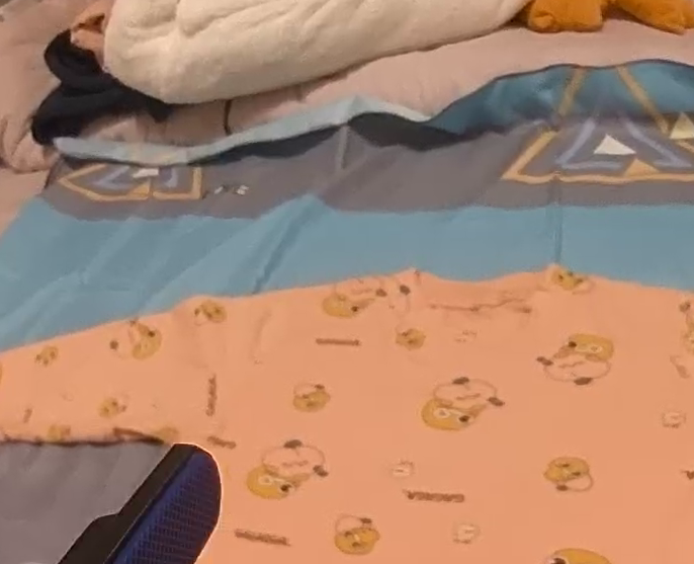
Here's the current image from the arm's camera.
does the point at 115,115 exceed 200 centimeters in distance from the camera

Nope.

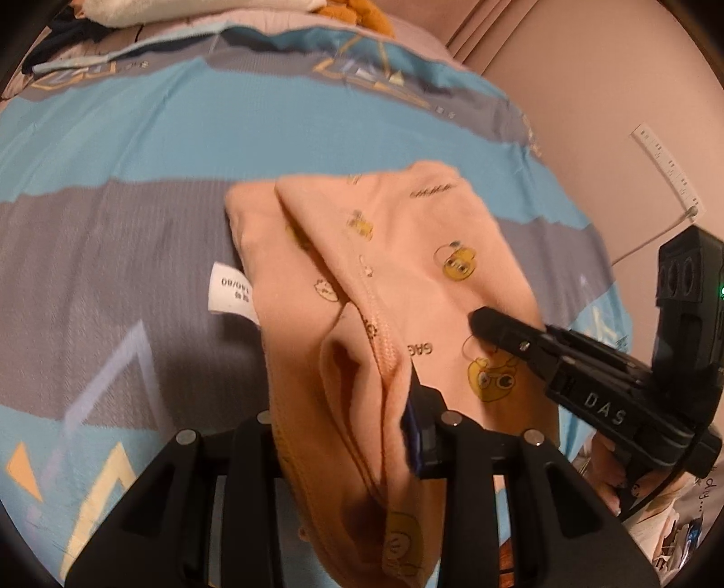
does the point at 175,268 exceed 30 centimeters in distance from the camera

Nope.

